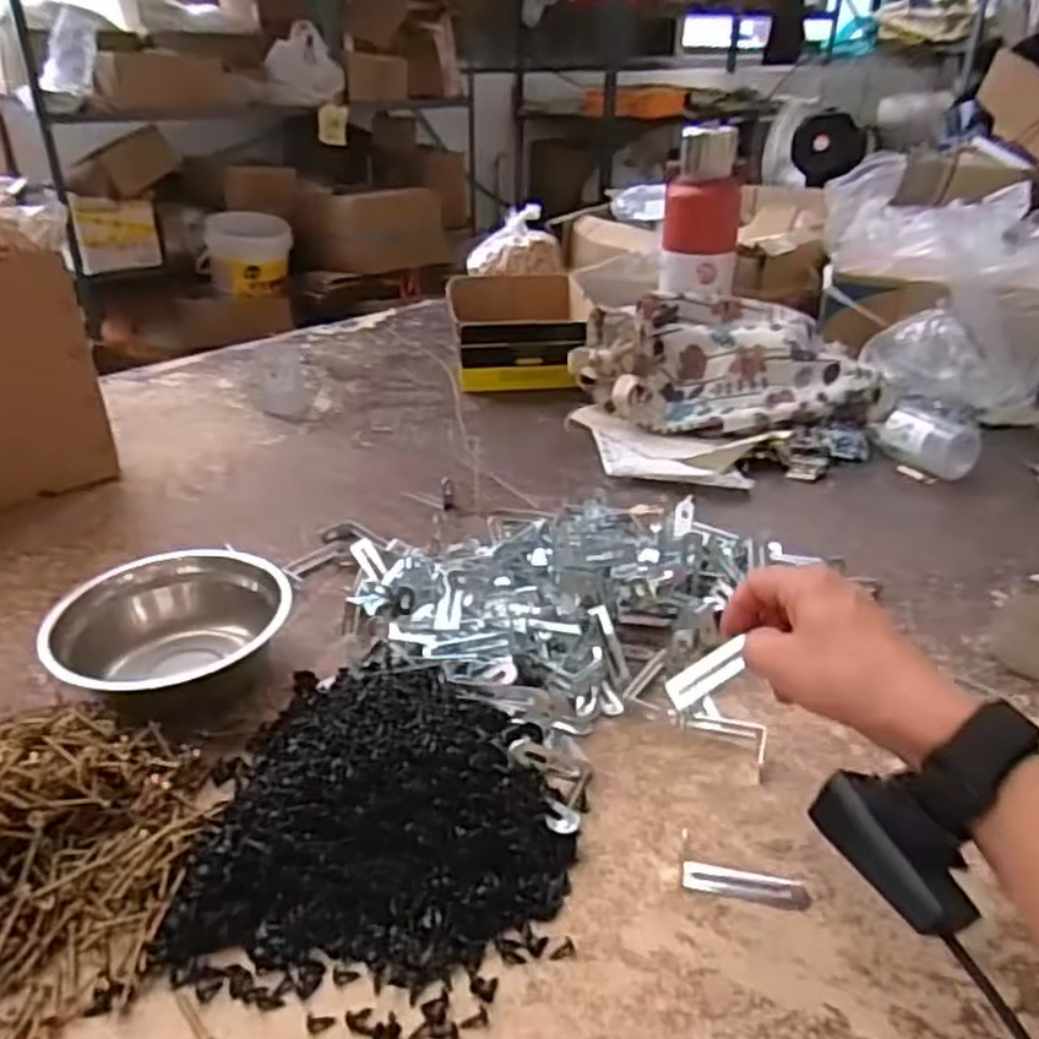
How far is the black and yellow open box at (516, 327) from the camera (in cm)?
116.5
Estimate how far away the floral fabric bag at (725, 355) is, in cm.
96.4
